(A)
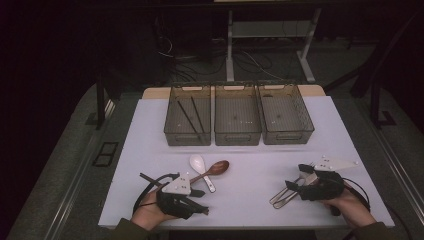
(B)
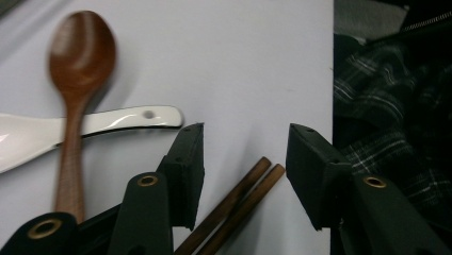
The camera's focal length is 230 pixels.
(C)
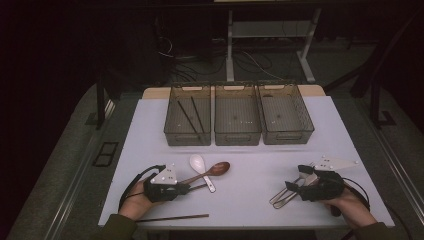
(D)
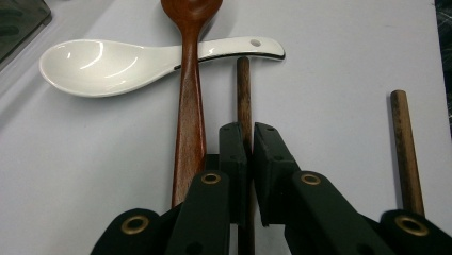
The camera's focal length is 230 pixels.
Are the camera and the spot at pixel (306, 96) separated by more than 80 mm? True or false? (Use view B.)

true

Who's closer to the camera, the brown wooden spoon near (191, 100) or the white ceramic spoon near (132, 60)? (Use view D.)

the brown wooden spoon

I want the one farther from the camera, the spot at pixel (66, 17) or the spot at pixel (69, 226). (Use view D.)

the spot at pixel (66, 17)

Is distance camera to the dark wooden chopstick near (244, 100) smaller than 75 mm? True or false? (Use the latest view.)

false

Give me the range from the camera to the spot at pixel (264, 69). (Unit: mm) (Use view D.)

~142 mm

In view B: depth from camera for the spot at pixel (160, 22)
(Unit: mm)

~197 mm

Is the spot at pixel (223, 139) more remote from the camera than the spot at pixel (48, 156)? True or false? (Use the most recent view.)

false

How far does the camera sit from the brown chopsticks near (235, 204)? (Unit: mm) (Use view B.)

~122 mm

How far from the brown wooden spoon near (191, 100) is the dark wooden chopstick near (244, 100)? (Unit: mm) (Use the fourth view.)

~27 mm

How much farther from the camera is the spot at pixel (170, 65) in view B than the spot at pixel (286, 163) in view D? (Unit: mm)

99 mm

